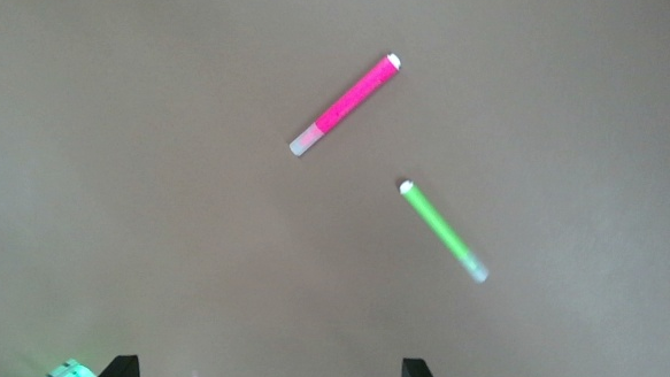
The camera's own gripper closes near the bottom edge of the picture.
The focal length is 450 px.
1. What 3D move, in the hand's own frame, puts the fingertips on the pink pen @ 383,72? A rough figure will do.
9 centimeters to the right, 15 centimeters up, 27 centimeters forward
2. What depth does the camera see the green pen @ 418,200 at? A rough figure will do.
roughly 45 centimeters
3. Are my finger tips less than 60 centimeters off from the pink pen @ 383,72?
yep
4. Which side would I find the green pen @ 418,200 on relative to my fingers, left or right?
right
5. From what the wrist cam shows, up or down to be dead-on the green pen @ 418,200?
up
